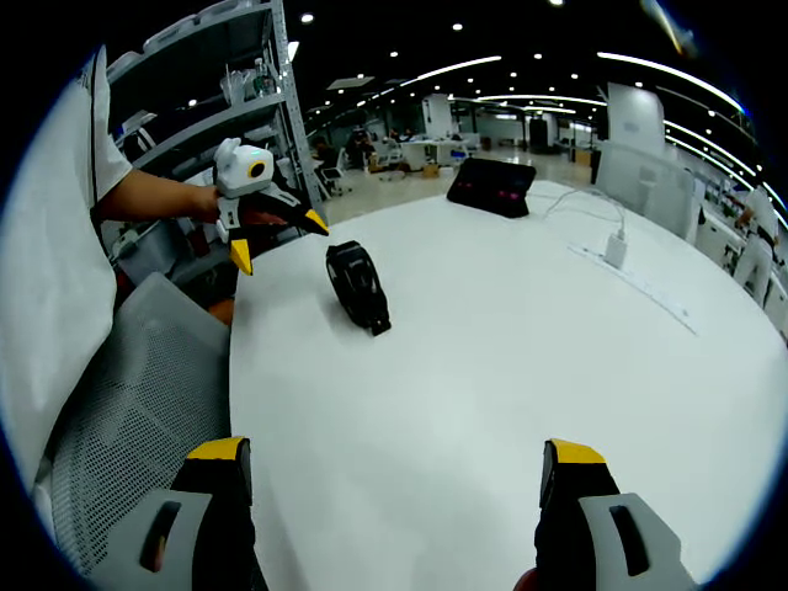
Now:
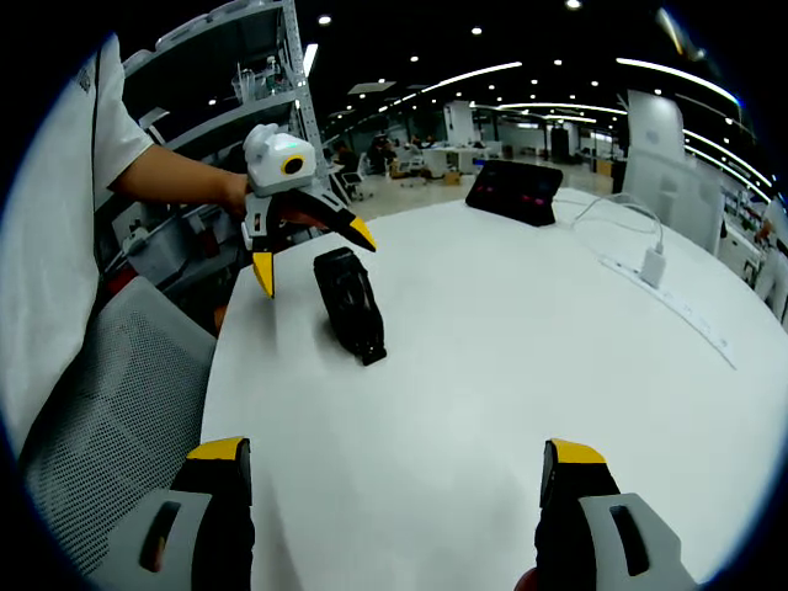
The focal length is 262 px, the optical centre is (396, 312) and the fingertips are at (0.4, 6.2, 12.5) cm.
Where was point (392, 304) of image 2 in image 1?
[389, 288]
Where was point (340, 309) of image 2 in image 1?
[352, 291]
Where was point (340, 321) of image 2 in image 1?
[352, 301]
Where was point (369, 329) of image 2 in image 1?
[376, 307]
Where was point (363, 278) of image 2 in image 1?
[371, 266]
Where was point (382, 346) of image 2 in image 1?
[387, 320]
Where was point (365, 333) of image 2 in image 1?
[372, 310]
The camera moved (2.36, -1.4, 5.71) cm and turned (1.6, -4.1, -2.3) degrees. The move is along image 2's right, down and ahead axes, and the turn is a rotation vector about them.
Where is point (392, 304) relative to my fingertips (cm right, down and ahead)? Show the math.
In image 1: (389, 288)
Lens distortion: small
With the camera's turn undone = (389, 288) rotated by (-1.6, 4.1, 2.3) degrees = (409, 295)
Parallax in x = 409 − 392 = 17 px
Pixels from centre = 409 − 396 = 13 px
Depth = (focal length × move right − pixels from centre × move ahead) / parallax = (262 × 2.36 − 13 × 5.71) / 17 = (618.32 − 74.23) / 17 = 544.09 / 17 = 32.0 cm
Right of the camera = (x − centre x) × depth / focal length = (392 − 396) × 32.0 / 262 = -0.5 cm
Down from the camera = (y − centre y) × depth / focal length = (304 − 312) × 32.0 / 262 = -1.0 cm
From the fingertips = (right, down, depth) − fingertips = (-0.5, -1.0, 32.0) − (0.4, 6.2, 12.5) = (-0.9, -7.2, 19.5) cm
Between the fingers? no
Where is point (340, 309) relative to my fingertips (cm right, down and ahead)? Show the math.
In image 1: (352, 291)
Lens distortion: small
With the camera's turn undone = (352, 291) rotated by (-1.6, 4.1, 2.3) degrees = (372, 297)
Parallax in x = 372 − 340 = 32 px
Pixels from centre = 372 − 396 = -24 px
Depth = (focal length × move right − pixels from centre × move ahead) / parallax = (262 × 2.36 − (-24) × 5.71) / 32 = (618.32 − (-137.04)) / 32 = 755.36 / 32 = 23.6 cm
Right of the camera ≈ -5.2 cm
Down from the camera ≈ -0.3 cm
From the fingertips = (right, down, depth) − fingertips = (-5.2, -0.3, 23.6) − (0.4, 6.2, 12.5) = (-5.6, -6.5, 11.1) cm
Between the fingers? no
